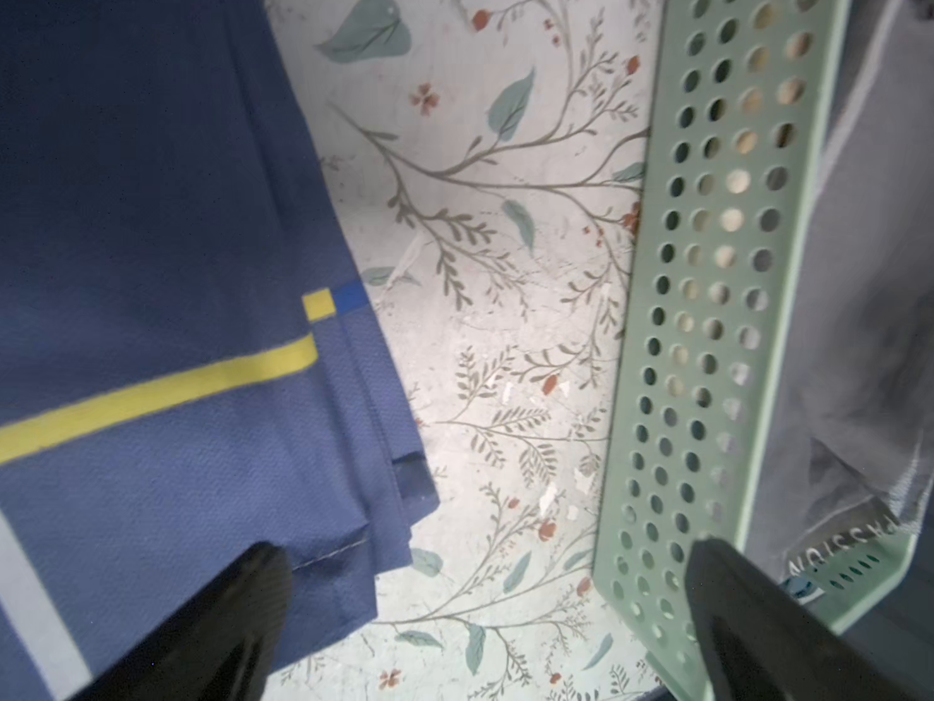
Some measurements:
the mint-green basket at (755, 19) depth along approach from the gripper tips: 13.8 cm.
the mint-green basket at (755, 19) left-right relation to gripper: Right.
